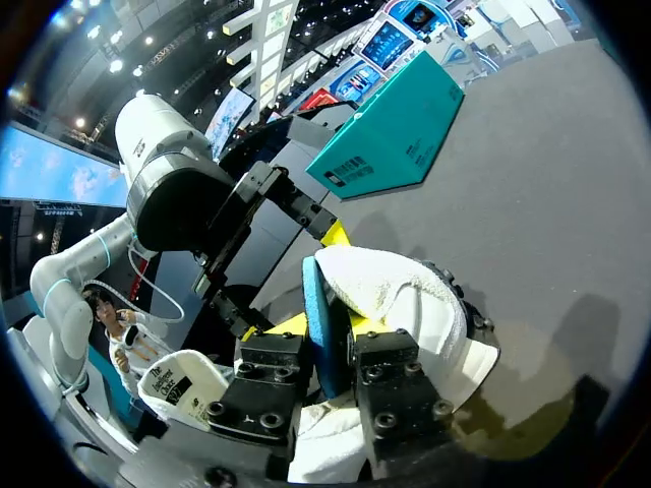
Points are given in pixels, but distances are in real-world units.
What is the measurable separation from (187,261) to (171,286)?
401 millimetres

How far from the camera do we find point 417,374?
0.197 ft

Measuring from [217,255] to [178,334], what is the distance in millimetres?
2985

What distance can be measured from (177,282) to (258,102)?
6138 mm

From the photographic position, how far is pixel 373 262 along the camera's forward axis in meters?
0.096

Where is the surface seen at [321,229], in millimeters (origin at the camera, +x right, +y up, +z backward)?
(-6, 4, -148)

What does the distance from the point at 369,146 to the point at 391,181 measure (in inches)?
3.32

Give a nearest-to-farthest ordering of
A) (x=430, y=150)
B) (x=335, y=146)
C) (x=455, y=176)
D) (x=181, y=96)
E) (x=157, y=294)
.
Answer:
1. (x=455, y=176)
2. (x=430, y=150)
3. (x=335, y=146)
4. (x=157, y=294)
5. (x=181, y=96)

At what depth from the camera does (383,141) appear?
11.40 inches

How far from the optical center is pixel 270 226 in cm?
244.1

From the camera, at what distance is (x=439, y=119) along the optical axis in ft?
1.055

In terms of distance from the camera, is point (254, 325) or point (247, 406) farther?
point (254, 325)

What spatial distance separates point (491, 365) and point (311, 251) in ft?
1.723

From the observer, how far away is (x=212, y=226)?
157mm

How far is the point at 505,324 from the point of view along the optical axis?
0.099 metres

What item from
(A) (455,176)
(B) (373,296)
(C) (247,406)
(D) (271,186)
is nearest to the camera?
(C) (247,406)

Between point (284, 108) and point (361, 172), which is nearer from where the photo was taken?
point (361, 172)

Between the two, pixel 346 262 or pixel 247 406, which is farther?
pixel 346 262

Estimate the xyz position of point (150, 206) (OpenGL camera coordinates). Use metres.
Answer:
(-0.107, 0.016, -0.095)

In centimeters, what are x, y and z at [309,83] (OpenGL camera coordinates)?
(-70.7, 519.5, -612.9)

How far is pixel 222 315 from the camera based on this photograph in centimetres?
16.2

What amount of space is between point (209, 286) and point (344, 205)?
1.542 feet

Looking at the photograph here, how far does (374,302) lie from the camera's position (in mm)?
91
